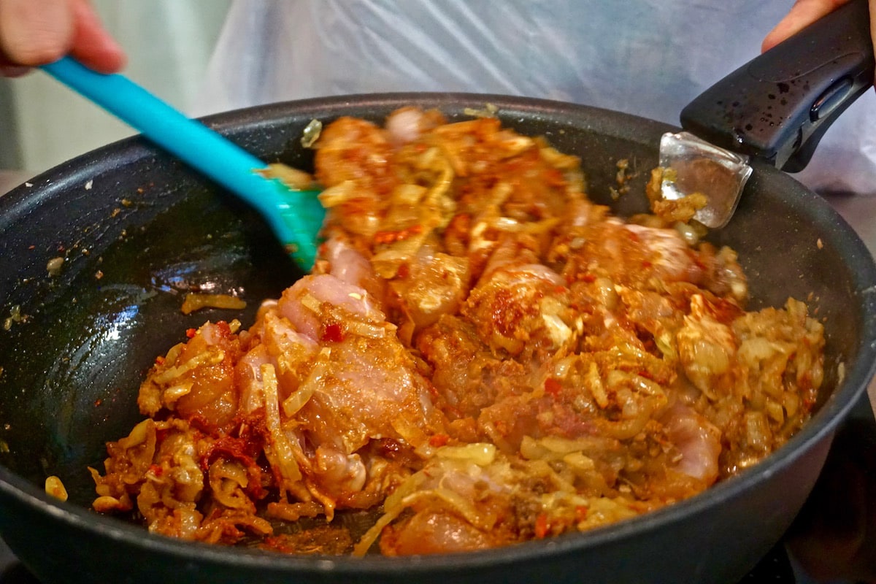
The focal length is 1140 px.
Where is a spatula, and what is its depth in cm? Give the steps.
Position in the image: (205, 154)
Edge pixels: (60, 60), (318, 233)
Apparent size = √((318 − 60)² + (233 − 60)²) = 311 px
Physical size ≈ 12.5 cm
Depth = focal length × physical size / apparent size = 1140 × 12.5 / 311 = 45.8 cm
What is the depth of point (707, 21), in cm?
52.4
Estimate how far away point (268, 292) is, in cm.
50.1
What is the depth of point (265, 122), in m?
0.48
